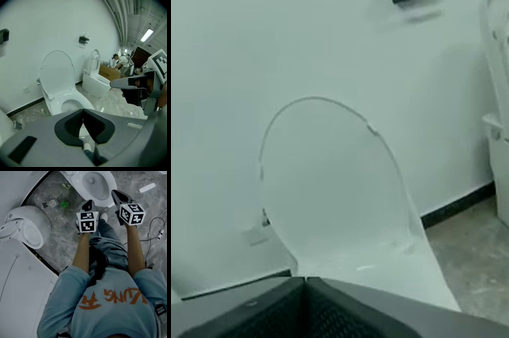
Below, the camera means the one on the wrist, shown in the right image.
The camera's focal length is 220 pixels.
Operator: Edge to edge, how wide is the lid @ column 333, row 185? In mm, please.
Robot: 344 mm
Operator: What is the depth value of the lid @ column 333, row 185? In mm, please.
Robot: 535 mm
